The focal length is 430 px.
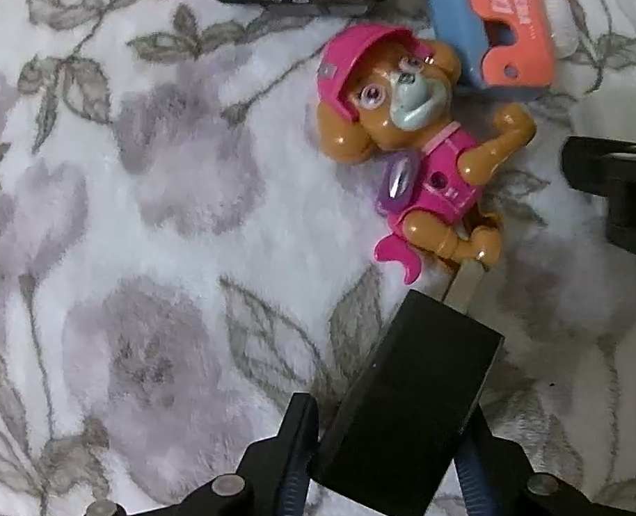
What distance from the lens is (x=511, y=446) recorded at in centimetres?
8.4

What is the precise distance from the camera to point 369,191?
0.13 m

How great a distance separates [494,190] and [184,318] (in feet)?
0.36

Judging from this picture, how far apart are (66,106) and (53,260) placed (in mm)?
62

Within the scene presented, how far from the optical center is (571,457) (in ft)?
0.39

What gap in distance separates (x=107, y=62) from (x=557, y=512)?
0.20 metres

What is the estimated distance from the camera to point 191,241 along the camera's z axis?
0.13m

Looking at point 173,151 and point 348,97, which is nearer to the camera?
point 348,97

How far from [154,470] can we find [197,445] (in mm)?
20

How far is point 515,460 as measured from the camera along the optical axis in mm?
78

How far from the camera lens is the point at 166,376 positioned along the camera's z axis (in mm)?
129

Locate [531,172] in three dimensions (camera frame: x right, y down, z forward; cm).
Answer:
(7.3, -3.1, 13.4)

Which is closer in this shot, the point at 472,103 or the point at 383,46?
the point at 383,46

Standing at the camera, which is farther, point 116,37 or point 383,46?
point 116,37

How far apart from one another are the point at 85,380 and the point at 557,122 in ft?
0.64

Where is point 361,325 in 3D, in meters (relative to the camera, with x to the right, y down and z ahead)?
(0.013, 0.021, 0.129)

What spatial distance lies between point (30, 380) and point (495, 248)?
0.543 ft

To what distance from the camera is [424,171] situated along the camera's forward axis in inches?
4.37

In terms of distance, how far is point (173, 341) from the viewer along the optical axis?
130 mm

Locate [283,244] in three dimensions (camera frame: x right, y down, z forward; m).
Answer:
(-0.011, -0.004, 0.133)

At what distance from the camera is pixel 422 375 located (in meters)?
0.09
